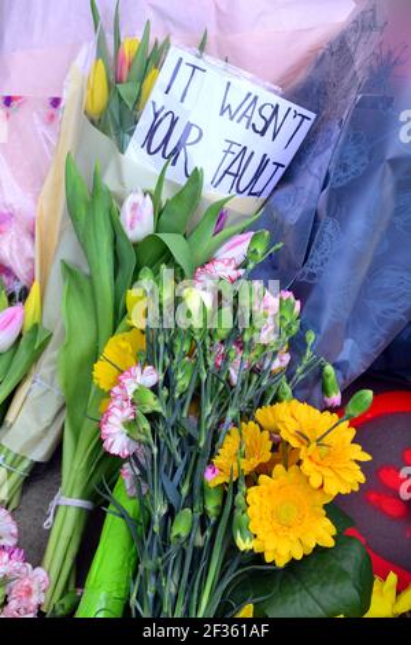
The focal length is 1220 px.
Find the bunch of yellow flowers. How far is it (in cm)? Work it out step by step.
Position in the image: (291, 475)
Edge pixels: (281, 566), (299, 401)
Apparent size = √((299 − 281)² + (566 − 401)²) = 166 px
Physical size ≈ 13.1 cm
Depth = focal length × physical size / apparent size = 1220 × 13.1 / 166 = 96.3 cm
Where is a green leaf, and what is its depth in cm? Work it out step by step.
Position in the image: (76, 354)
Edge pixels: (67, 472), (78, 272)
Apparent size = √((78 − 67)² + (472 − 272)²) = 200 px
Physical size ≈ 19.0 cm
Depth = focal length × physical size / apparent size = 1220 × 19.0 / 200 = 115.9 cm
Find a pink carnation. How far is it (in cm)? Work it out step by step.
Position in the image: (118, 428)
Edge pixels: (117, 400), (119, 456)
Apparent size = √((119 − 117)² + (456 − 400)²) = 56 px
Physical size ≈ 4.6 cm
Depth = focal length × physical size / apparent size = 1220 × 4.6 / 56 = 100.2 cm
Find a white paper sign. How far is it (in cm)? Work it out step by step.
Position in the image: (218, 126)
Edge pixels: (147, 103), (295, 153)
Apparent size = √((295 − 147)² + (153 − 103)²) = 156 px
Physical size ≈ 14.7 cm
Depth = focal length × physical size / apparent size = 1220 × 14.7 / 156 = 115.0 cm
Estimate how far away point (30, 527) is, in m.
1.20
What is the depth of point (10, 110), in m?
1.25
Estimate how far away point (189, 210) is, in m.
1.14
